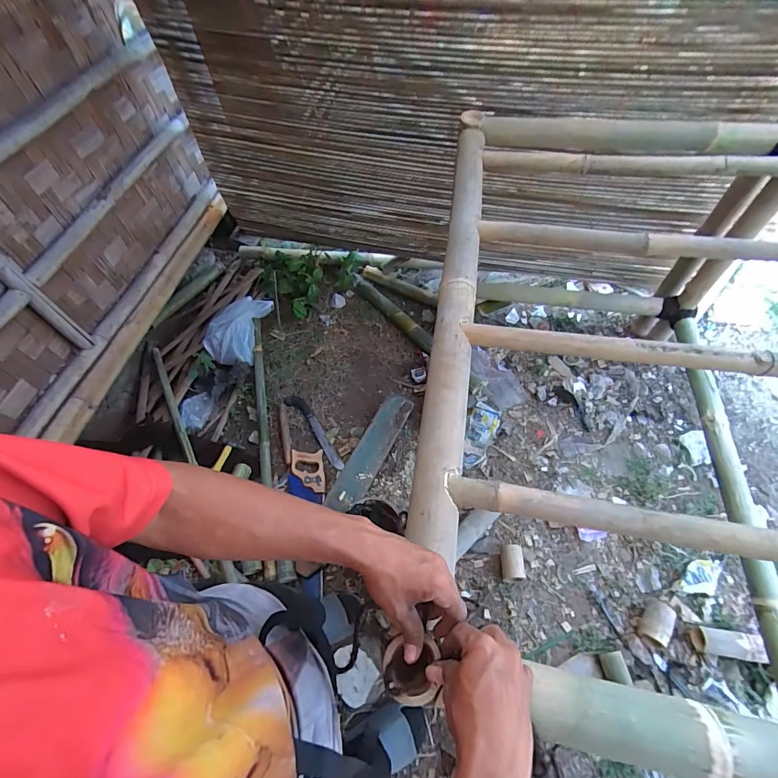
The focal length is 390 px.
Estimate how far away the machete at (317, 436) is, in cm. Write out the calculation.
Opposite edges: (289, 396), (343, 468)
Actual size ≈ 35.0 cm
Size in pixels = sqrt((343 - 289)^2 + (468 - 396)^2) = 90 px
Distance from the camera = focal length * actual size / size in pixels = 390 * 35.0 / 90 = 151.7 cm
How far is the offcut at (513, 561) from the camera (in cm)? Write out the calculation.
Opposite edges: (509, 543), (514, 581)
Actual size ≈ 11.7 cm
Size in pixels = sqrt((514 - 509)^2 + (581 - 543)^2) = 38 px
Distance from the camera = focal length * actual size / size in pixels = 390 * 11.7 / 38 = 120.1 cm
